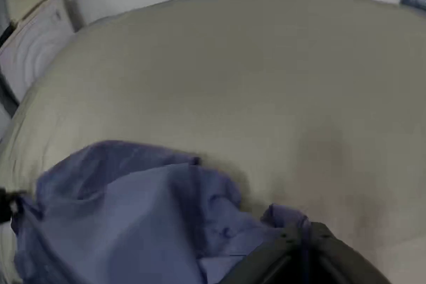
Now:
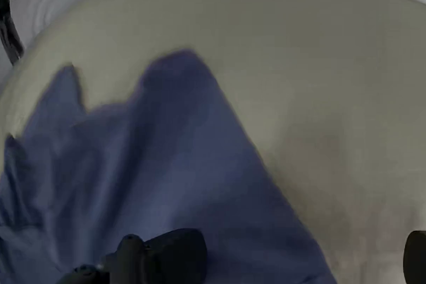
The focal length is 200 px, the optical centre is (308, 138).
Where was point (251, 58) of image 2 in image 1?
[188, 105]
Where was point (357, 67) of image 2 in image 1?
[276, 95]
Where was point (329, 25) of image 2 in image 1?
[261, 55]
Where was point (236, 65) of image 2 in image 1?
[177, 114]
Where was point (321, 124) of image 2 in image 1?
[233, 155]
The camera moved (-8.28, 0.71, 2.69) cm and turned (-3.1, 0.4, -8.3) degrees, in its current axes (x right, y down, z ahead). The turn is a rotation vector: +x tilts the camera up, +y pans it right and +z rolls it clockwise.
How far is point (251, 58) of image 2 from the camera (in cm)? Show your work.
Same point in image 1: (188, 105)
Lens distortion: too large to triangulate
Estimated depth ≈ 18.1 cm
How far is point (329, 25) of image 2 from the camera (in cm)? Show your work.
Same point in image 1: (261, 55)
Lens distortion: too large to triangulate
Estimated depth ≈ 24.9 cm
